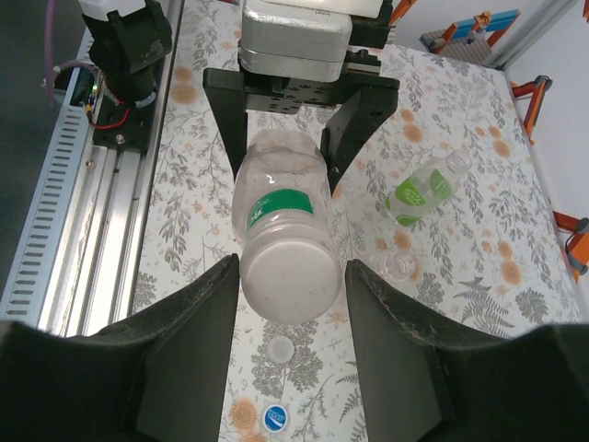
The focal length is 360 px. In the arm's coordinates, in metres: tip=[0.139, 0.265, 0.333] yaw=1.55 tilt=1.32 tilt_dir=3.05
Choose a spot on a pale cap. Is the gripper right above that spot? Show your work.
Pale cap: pixel (279, 348)
Spot straight below the gripper: (292, 266)
Offset right in the image: about 0.075 m (measured in the arm's xy plane; from this camera angle, the point appears left of the landing spot)
Offset up in the image: about 0.001 m
Image right, in the arm's axes = (cos(yaw), sin(yaw)) = (cos(1.55), sin(1.55)) = (0.021, 1.000)
Image up, in the arm's axes = (-sin(yaw), cos(yaw)) = (-1.000, 0.021)
Move = offset right * image right + offset up * image up = 0.075 * (0.021, 1.000) + 0.001 * (-1.000, 0.021) = (0.001, 0.075) m
Target = tip + move = (0.139, 0.265) + (0.001, 0.075) = (0.140, 0.340) m
Distance to move = sqrt(0.001^2 + 0.075^2) = 0.075 m
Lined up (within 0.02 m)? 0.075 >= 0.02, so no
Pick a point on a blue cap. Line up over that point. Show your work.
Blue cap: pixel (273, 418)
Spot straight below the gripper: (292, 266)
Offset right in the image: about 0.072 m (measured in the arm's xy plane; from this camera angle, the point appears left of the landing spot)
Offset up in the image: about -0.075 m
Image right, in the arm's axes = (cos(yaw), sin(yaw)) = (cos(1.55), sin(1.55)) = (0.021, 1.000)
Image up, in the arm's axes = (-sin(yaw), cos(yaw)) = (-1.000, 0.021)
Move = offset right * image right + offset up * image up = 0.072 * (0.021, 1.000) + (-0.075) * (-1.000, 0.021) = (0.077, 0.070) m
Target = tip + move = (0.139, 0.265) + (0.077, 0.070) = (0.216, 0.335) m
Distance to move = sqrt(0.077^2 + 0.070^2) = 0.104 m
Lined up to begin with (within 0.02 m)? 0.104 >= 0.02, so no
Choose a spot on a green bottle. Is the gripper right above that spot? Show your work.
Green bottle: pixel (419, 193)
Spot straight below the gripper: (292, 266)
Offset right in the image: about 0.240 m
Offset up in the image: about 0.195 m
Image right, in the arm's axes = (cos(yaw), sin(yaw)) = (cos(1.55), sin(1.55)) = (0.021, 1.000)
Image up, in the arm's axes = (-sin(yaw), cos(yaw)) = (-1.000, 0.021)
Move = offset right * image right + offset up * image up = 0.240 * (0.021, 1.000) + 0.195 * (-1.000, 0.021) = (-0.190, 0.244) m
Target = tip + move = (0.139, 0.265) + (-0.190, 0.244) = (-0.051, 0.509) m
Distance to move = sqrt((-0.190)^2 + 0.244^2) = 0.309 m
Lined up (within 0.02 m)? 0.309 >= 0.02, so no
